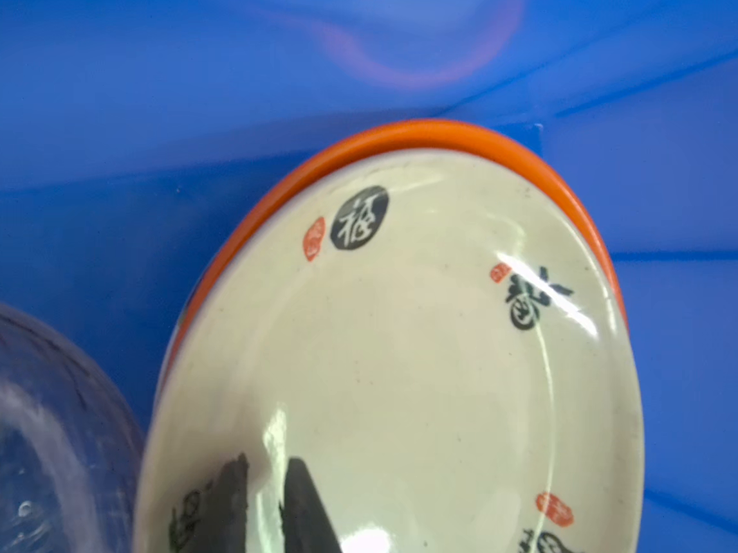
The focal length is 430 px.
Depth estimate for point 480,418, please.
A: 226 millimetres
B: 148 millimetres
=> B
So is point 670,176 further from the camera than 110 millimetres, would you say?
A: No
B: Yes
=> B
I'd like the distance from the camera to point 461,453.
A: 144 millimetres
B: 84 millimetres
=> A
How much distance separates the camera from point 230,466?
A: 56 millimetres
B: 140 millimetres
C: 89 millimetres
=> C
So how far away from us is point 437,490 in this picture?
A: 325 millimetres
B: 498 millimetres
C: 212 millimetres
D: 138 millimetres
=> D
